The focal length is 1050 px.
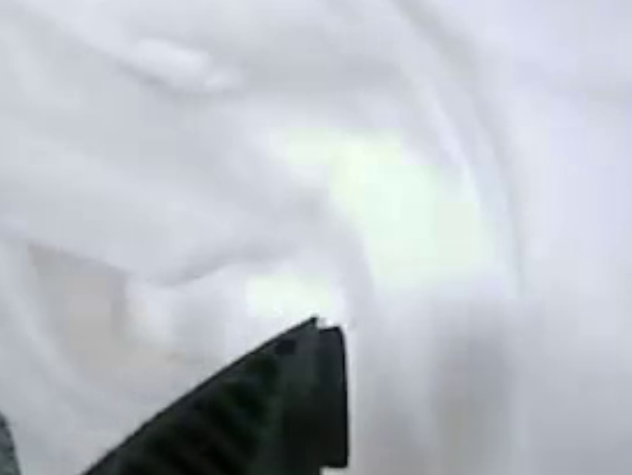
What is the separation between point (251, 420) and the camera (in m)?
0.114

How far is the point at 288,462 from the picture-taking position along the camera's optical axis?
0.385 ft

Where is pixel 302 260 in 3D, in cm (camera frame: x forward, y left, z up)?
(16.7, 0.2, -0.4)

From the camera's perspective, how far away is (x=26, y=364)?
18.0cm

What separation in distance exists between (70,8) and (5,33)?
0.44 inches

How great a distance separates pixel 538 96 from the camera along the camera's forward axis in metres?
0.155

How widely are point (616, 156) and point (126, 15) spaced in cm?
7.6

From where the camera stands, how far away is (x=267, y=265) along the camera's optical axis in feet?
0.552

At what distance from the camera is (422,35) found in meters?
0.151

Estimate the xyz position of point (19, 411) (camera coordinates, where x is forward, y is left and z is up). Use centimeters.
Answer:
(18.8, 5.1, -3.0)

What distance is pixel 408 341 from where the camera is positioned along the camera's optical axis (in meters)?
0.173

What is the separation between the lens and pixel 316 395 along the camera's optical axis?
0.123 m

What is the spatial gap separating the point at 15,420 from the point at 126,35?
0.076 metres

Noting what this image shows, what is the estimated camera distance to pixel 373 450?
18.6 centimetres

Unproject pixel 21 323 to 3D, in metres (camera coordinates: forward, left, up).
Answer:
(0.176, 0.047, -0.014)
